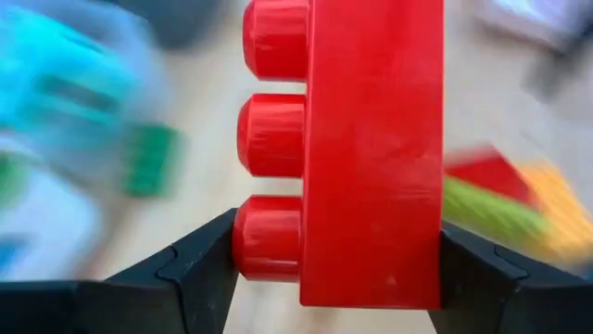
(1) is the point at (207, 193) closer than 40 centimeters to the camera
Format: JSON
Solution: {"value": true}
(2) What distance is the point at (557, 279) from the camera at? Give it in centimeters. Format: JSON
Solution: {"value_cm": 5.7}
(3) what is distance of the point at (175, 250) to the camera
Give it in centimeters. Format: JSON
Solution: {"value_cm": 7.1}
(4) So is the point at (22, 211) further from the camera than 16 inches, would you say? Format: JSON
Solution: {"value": false}
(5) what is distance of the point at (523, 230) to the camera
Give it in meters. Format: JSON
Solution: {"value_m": 0.189}
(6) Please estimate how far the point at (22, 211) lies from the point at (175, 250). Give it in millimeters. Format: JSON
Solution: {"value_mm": 208}
